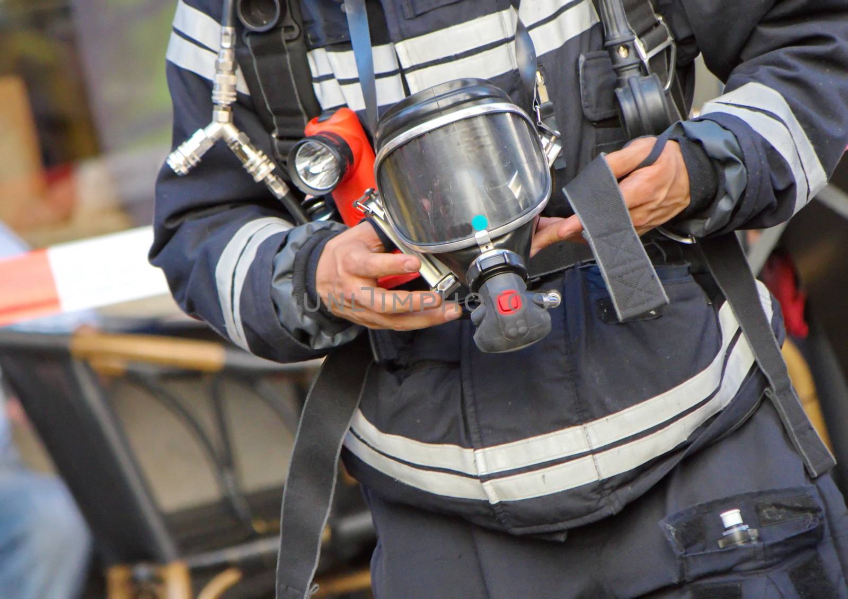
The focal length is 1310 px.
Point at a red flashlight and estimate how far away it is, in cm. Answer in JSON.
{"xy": [337, 167], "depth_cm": 129.4}
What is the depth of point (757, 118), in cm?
124.2
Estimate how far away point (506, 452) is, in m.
1.259
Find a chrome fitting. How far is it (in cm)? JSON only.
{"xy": [224, 70], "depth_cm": 137.8}
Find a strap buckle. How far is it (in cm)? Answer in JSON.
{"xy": [657, 50], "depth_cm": 130.0}
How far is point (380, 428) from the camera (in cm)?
133.3
